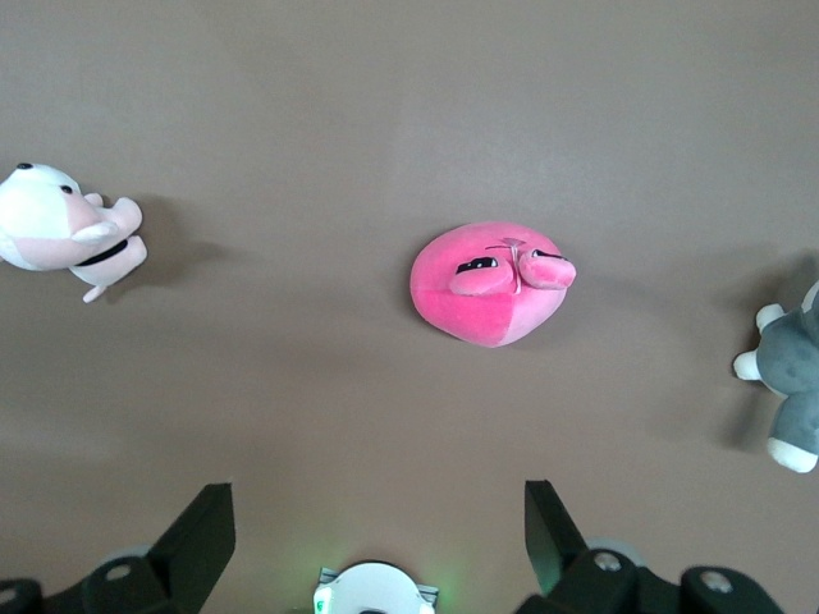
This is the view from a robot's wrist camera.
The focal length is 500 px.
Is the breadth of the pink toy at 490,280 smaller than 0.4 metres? yep
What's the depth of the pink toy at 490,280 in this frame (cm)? about 50.6 centimetres
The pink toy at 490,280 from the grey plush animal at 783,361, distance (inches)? about 16.7 inches
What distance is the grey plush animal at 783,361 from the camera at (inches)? about 24.7 inches
